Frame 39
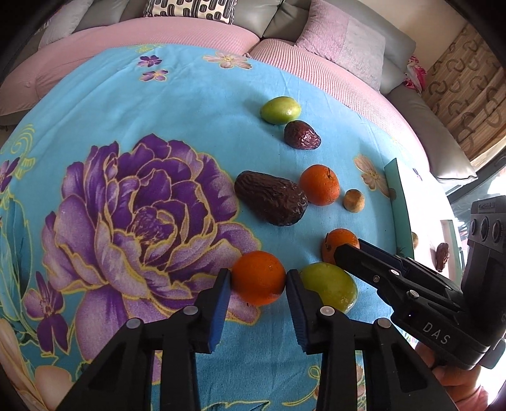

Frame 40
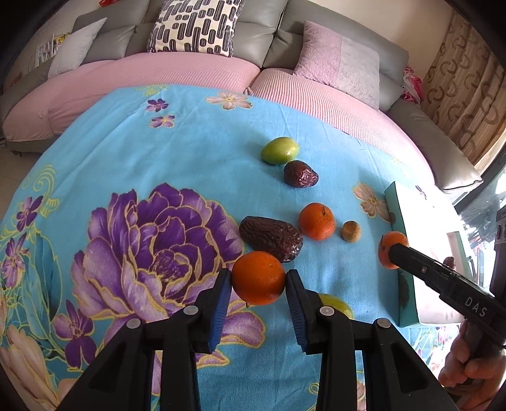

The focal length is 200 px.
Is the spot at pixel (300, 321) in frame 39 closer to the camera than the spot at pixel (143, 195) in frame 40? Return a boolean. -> True
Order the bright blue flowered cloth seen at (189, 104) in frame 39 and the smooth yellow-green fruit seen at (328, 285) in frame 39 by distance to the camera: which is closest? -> The smooth yellow-green fruit
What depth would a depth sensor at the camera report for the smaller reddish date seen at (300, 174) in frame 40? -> 8.5 inches
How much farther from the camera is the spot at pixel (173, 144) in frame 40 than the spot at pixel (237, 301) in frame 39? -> 3.8 inches
